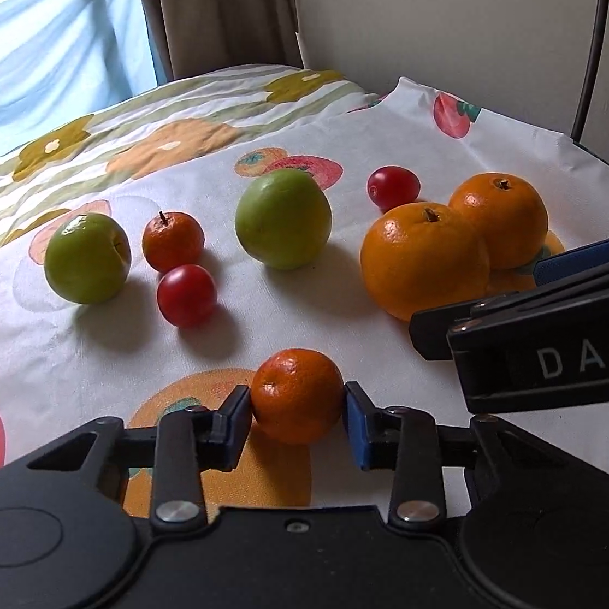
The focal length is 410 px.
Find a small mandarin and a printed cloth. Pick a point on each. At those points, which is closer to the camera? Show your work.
Small mandarin: pixel (297, 394), depth ≈ 13.4 cm
Printed cloth: pixel (496, 153), depth ≈ 26.2 cm
Depths: 13.4 < 26.2
Closer to the camera: small mandarin
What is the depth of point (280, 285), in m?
0.22
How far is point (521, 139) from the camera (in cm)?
23.3
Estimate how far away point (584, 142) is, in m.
0.58
